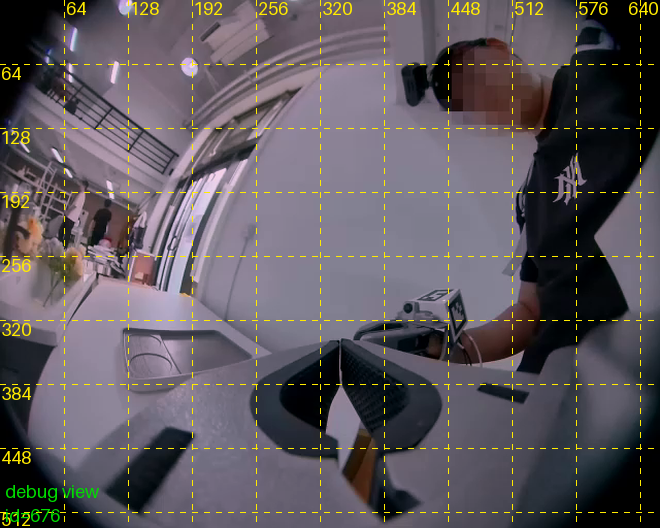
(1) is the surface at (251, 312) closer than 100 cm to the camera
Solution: Yes.
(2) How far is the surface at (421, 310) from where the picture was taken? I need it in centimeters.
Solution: I'd estimate 23.4 cm.
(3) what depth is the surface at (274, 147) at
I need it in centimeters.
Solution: Close to 107.1 cm.
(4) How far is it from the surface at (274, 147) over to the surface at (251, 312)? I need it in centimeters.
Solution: They're about 126.8 cm apart.
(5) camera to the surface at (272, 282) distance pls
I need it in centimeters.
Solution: Its depth is about 74.0 cm.
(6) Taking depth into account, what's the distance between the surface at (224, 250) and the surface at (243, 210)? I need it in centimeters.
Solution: I'd say 29.4 cm.
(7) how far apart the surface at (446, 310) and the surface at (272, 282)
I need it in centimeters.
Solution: Just about 72.3 cm.
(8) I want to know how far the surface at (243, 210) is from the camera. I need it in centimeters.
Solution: The camera is 95.8 cm from the surface at (243, 210).
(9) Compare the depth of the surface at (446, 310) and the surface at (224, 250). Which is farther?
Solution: Probably the surface at (224, 250).
